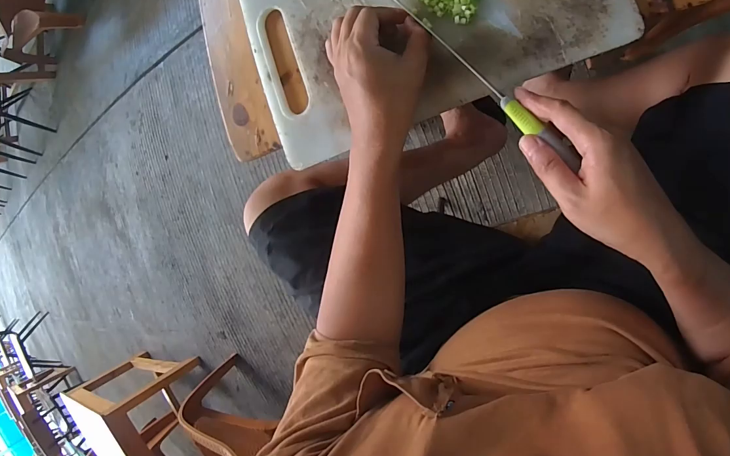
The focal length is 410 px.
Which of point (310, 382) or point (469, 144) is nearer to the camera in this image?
point (310, 382)

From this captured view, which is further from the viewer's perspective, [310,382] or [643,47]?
[643,47]

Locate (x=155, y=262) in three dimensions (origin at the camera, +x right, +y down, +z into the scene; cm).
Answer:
(-91.4, 17.9, 158.5)

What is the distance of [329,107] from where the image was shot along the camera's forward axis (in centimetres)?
41.3

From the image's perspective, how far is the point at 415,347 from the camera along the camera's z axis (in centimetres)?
47.3

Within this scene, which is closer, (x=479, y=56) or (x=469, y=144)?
(x=479, y=56)

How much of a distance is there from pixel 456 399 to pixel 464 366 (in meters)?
0.059

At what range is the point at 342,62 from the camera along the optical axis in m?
0.333

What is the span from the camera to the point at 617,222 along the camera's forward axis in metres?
0.235

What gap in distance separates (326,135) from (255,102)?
0.112 meters

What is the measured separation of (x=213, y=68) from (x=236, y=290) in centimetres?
104.2

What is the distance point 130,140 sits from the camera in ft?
4.865

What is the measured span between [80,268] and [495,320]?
2509mm

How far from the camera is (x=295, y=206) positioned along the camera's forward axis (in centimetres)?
53.6

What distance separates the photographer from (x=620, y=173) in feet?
0.751

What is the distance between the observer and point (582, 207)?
248 mm

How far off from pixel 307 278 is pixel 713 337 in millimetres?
467

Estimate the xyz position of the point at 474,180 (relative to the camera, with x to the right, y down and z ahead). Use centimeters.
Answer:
(26.6, -11.5, 95.3)

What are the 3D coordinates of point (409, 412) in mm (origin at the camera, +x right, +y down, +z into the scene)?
(29, 143, 287)

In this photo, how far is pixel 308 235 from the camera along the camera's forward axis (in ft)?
1.717

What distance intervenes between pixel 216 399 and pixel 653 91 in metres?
1.983
